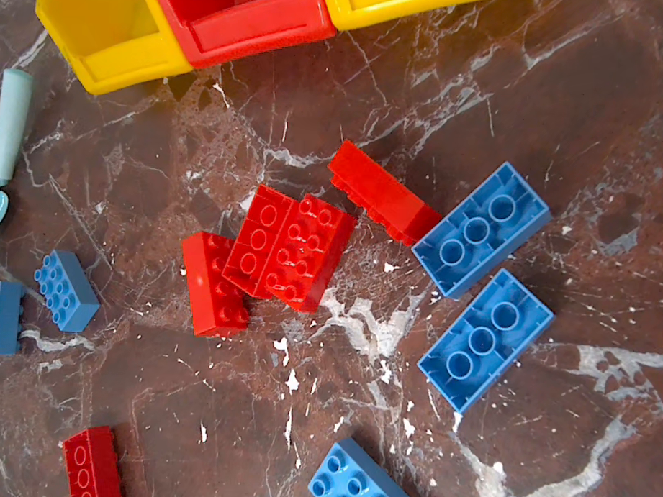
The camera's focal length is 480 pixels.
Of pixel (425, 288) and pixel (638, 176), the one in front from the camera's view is pixel (638, 176).
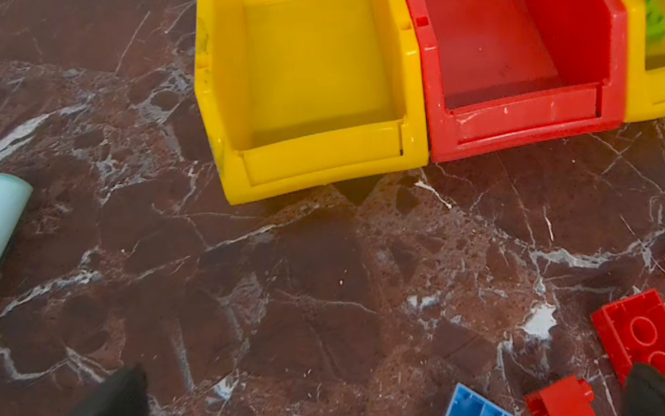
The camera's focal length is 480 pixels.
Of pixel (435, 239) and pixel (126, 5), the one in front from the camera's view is pixel (435, 239).
